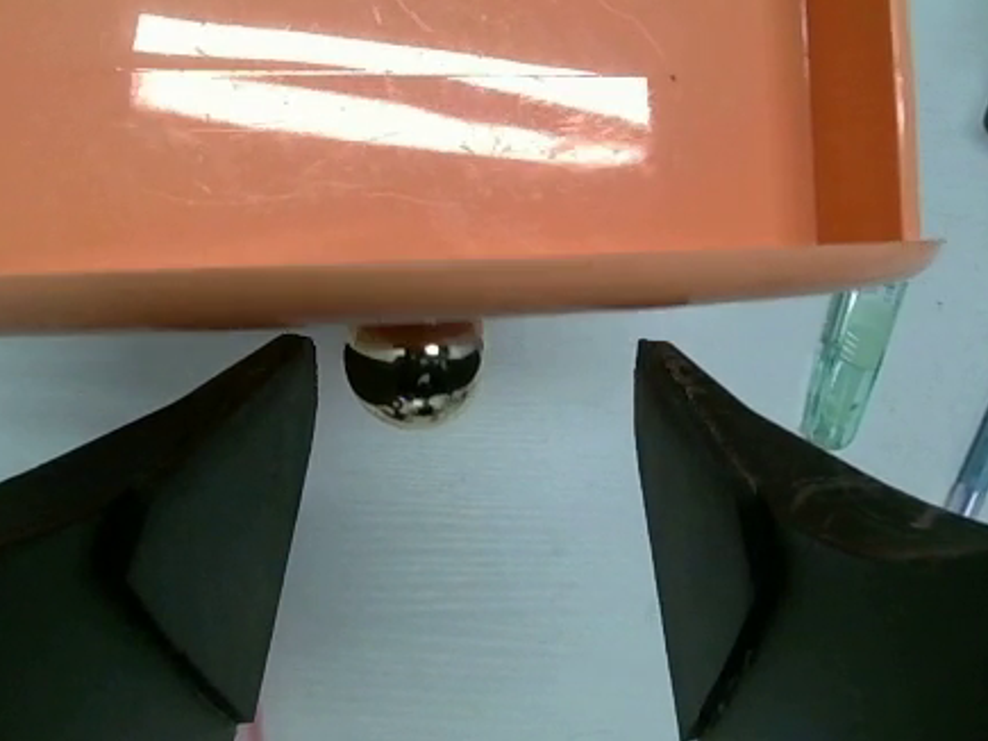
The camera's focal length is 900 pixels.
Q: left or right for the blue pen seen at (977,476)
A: right
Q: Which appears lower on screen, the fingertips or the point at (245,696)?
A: the point at (245,696)
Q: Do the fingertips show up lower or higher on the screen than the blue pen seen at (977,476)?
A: higher
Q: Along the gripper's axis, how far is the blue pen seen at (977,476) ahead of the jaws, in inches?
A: approx. 3.7 in
